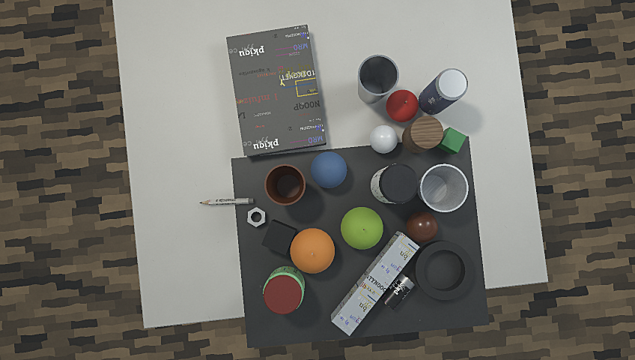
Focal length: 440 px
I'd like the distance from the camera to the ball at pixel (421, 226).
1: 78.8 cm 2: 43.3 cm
1
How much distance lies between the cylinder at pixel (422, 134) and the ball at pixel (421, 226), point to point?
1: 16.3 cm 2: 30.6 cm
1
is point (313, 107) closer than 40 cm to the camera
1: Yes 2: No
2
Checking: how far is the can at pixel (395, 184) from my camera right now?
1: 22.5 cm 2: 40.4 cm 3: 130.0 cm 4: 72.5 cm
4
